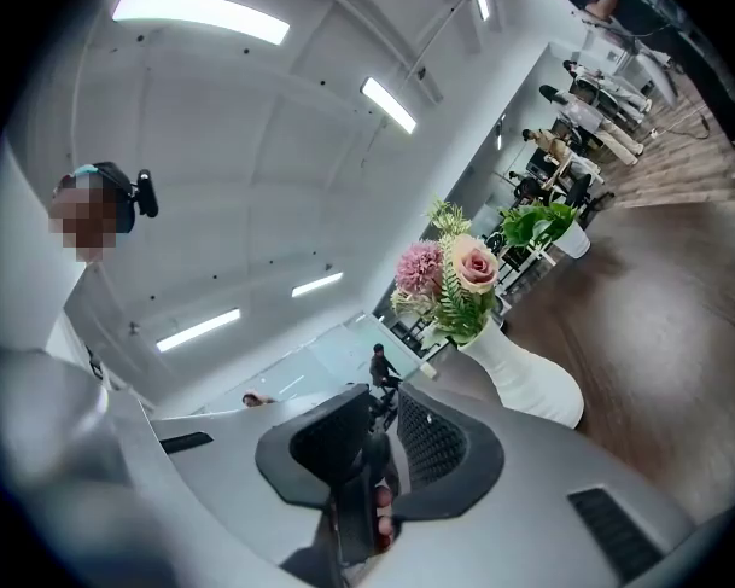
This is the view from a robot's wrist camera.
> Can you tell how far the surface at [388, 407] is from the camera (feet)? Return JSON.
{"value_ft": 10.6}
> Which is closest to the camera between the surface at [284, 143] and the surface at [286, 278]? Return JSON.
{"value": "surface at [284, 143]"}
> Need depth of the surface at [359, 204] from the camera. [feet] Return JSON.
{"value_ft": 13.0}
